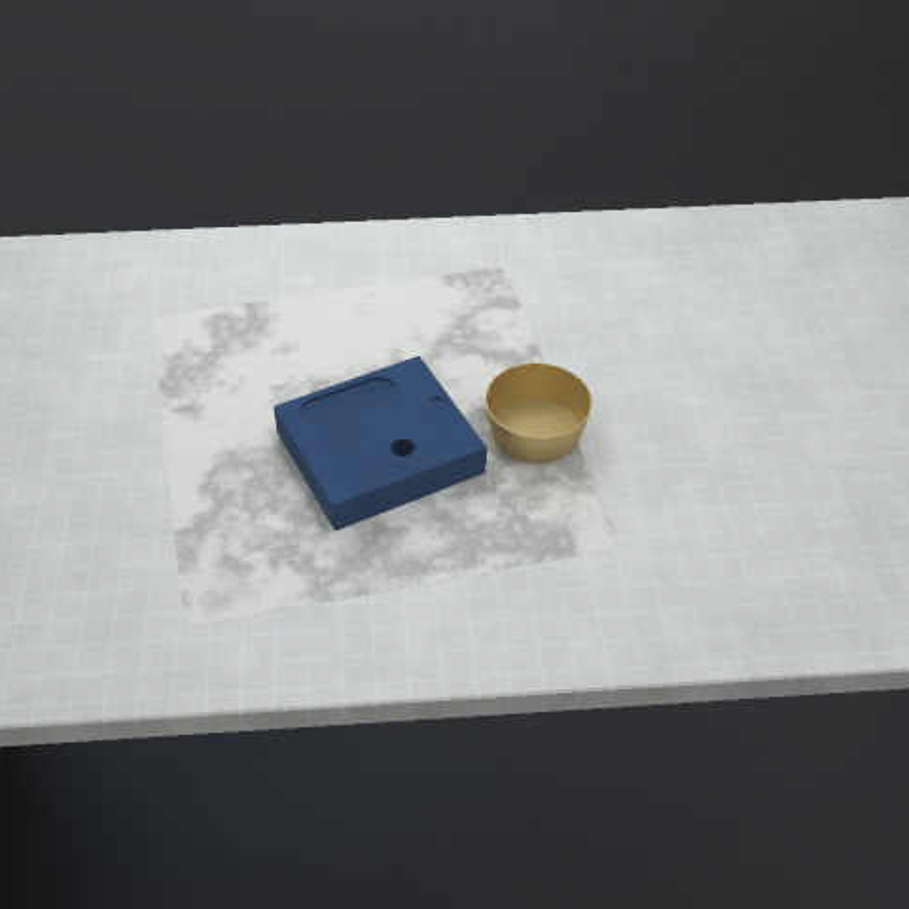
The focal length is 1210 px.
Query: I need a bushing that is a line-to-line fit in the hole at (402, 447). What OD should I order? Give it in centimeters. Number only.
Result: 2.0
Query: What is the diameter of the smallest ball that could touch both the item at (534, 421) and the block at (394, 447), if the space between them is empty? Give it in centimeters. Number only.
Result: 1.8
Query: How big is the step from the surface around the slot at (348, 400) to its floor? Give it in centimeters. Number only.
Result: 0.4
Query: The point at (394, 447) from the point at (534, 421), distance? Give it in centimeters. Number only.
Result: 13.9
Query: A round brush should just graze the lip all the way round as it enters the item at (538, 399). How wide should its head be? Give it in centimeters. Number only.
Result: 9.2
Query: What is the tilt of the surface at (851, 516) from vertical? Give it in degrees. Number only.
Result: 90
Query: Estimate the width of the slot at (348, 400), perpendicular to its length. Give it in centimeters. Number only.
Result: 3.4
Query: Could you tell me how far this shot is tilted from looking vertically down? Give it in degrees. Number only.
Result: 43
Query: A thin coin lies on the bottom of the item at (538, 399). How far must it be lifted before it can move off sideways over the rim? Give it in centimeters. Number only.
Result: 3.7
